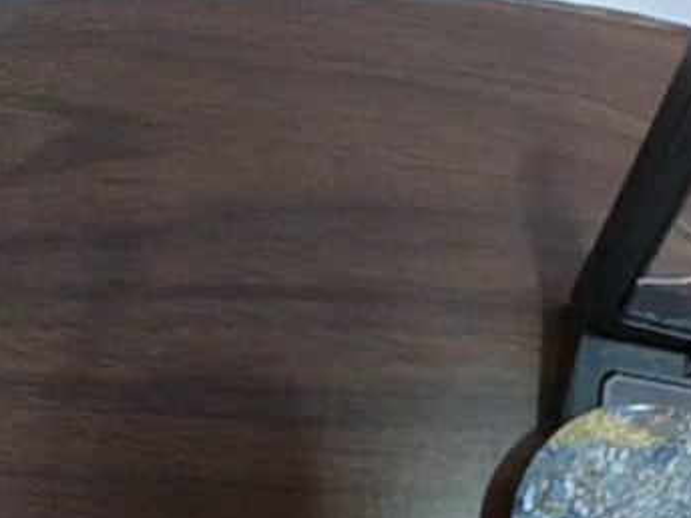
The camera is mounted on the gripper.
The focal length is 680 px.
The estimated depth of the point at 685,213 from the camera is 3.5 inches.
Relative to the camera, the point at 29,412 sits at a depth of 4.5 inches.
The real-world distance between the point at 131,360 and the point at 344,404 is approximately 1.6 inches.
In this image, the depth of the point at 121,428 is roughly 4.5 inches.
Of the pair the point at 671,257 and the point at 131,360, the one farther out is the point at 131,360.
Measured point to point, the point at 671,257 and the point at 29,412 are 4.5 inches apart.
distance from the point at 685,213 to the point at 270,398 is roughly 2.9 inches
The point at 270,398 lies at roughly 4.5 inches from the camera.
